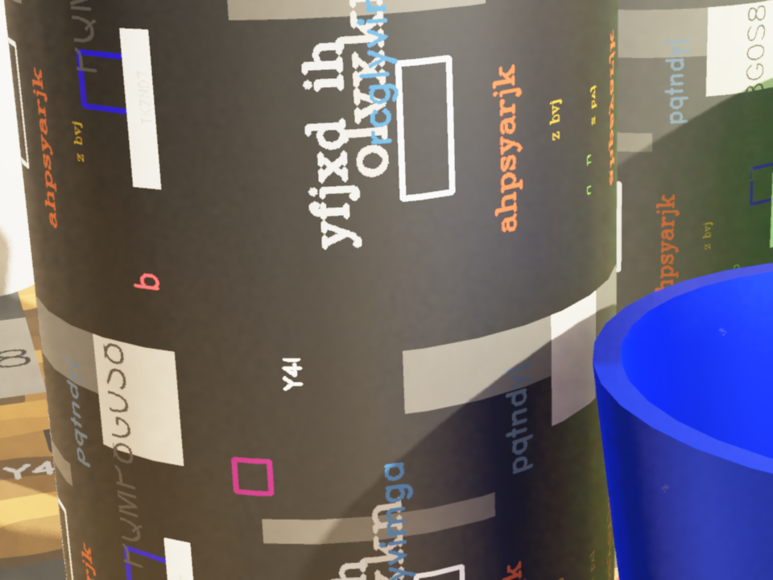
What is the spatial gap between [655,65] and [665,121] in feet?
0.044

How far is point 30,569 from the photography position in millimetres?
342

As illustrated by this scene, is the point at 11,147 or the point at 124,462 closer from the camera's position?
the point at 124,462

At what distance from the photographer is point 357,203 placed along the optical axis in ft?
0.593

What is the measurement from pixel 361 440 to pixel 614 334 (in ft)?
0.101

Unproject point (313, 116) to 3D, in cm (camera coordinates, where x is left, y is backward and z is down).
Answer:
(0.8, -17.8, -1.8)

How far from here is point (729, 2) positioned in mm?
390

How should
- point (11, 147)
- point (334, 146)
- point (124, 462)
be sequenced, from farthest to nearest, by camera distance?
point (11, 147)
point (124, 462)
point (334, 146)

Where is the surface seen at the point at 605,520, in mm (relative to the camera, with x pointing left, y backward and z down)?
(-29, -219, 30)

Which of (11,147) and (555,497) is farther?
(11,147)

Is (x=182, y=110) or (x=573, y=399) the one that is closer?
(x=182, y=110)

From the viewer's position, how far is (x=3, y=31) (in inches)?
19.04

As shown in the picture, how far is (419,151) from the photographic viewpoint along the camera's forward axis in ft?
0.593

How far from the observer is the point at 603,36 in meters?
0.197

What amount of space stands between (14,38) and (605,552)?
0.099 m

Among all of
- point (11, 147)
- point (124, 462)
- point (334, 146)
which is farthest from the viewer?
point (11, 147)

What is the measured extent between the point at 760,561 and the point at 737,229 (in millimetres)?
261

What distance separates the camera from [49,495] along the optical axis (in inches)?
14.81

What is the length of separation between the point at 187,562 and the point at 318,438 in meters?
0.024

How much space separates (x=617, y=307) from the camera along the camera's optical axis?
0.414m

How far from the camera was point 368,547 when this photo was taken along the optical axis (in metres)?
0.194

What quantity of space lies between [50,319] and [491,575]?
62 millimetres

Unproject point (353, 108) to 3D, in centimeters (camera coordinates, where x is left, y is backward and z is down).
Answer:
(0.4, -17.8, -1.9)
